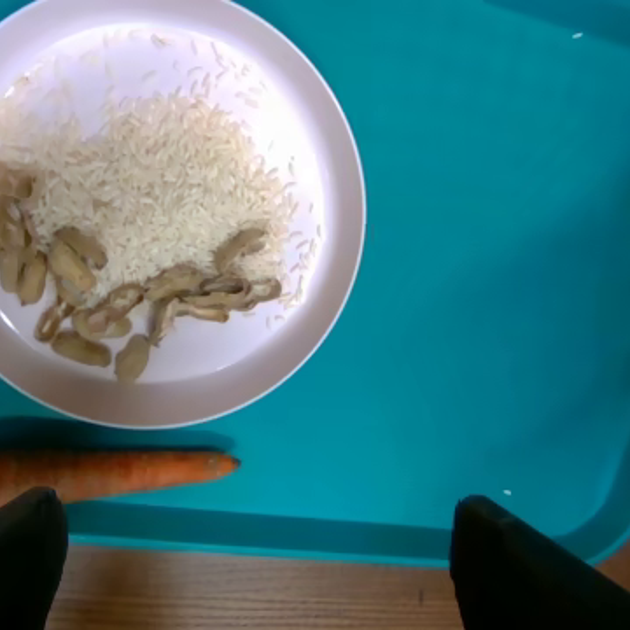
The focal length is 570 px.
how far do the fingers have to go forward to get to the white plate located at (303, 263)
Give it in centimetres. 18.3 cm along the approach axis.
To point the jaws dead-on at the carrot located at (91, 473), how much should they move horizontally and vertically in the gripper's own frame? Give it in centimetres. Aligning the claw with the carrot located at (91, 473) in the gripper's frame takes 7.9 cm to the left and 11.0 cm down.
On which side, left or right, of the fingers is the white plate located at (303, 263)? Going by the photo, right.
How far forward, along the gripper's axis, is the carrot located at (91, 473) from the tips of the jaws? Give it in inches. 5.3 in from the fingertips.
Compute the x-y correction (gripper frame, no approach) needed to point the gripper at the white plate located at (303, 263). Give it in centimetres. It's 2.1 cm to the right and 2.4 cm down in the gripper's frame.
